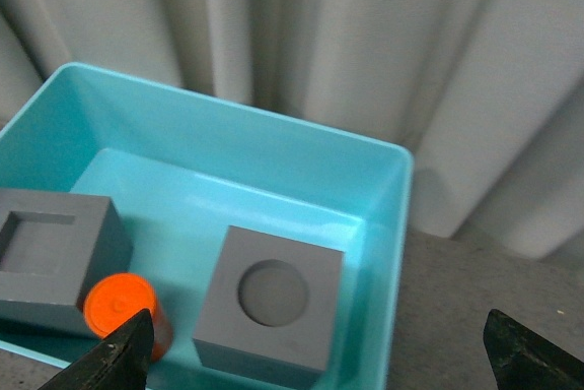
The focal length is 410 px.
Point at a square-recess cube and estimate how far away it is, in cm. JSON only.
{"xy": [37, 249], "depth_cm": 29.4}
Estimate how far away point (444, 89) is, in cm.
33.3
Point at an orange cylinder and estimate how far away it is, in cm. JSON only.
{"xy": [122, 295], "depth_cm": 27.0}
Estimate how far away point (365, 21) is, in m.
0.27
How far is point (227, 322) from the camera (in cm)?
26.6
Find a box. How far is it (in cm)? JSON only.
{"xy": [190, 166], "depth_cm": 42.1}
